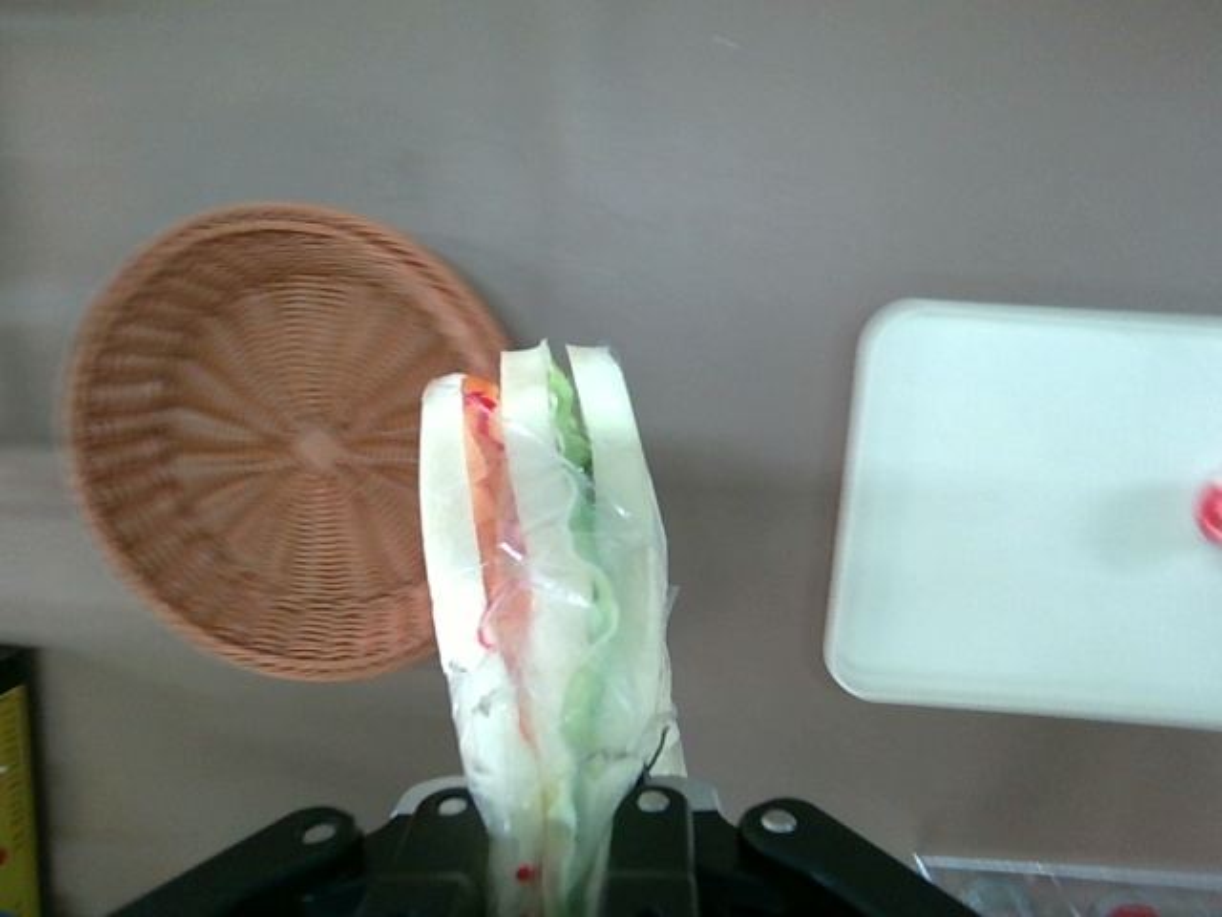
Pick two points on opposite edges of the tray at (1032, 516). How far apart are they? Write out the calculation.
Physical size ≈ 27.1 cm
Opposite edges: (1021, 711), (1045, 309)
Size in the image = √((1045 − 1021)² + (711 − 309)²) = 403 px
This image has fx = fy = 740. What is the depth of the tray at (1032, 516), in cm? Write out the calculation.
Depth = focal length × physical size / size in the image = 740 × 27.1 / 403 = 49.8 cm
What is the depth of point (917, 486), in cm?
48.3
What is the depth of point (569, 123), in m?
0.458
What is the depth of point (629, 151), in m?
0.459
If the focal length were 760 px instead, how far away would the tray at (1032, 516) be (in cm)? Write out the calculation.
Depth = focal length × physical size / size in the image = 760 × 27.1 / 403 = 51.1 cm
